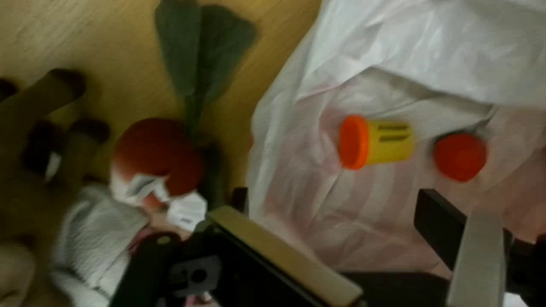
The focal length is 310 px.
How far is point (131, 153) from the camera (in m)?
0.25
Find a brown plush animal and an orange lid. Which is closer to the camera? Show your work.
Brown plush animal: at (36, 201), depth ~ 24.8 cm
Orange lid: at (353, 147), depth ~ 29.1 cm
Depths: 24.8 < 29.1
Answer: brown plush animal
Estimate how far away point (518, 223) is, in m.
0.35
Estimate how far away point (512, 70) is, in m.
0.24
